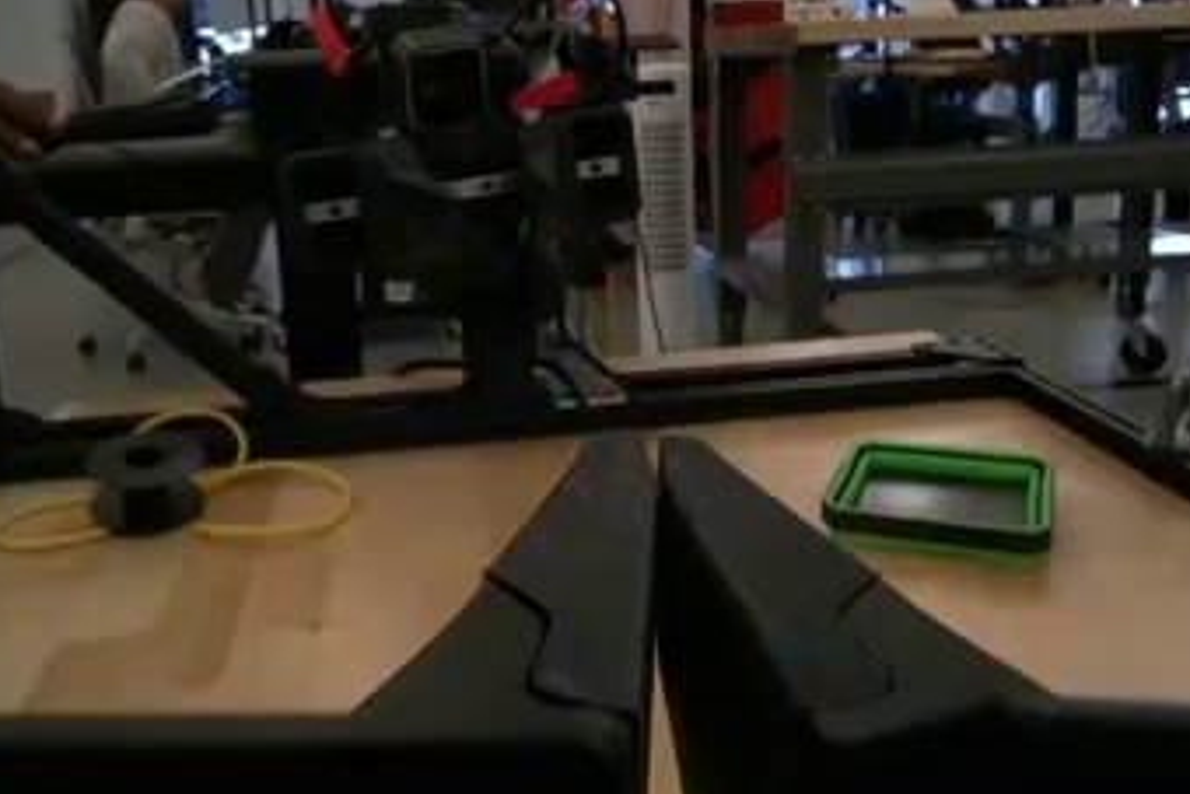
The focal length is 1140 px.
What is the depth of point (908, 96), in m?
3.036
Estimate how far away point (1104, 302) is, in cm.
371.2
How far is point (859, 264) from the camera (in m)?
3.036
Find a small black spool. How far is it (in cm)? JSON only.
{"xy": [148, 498], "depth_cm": 65.5}
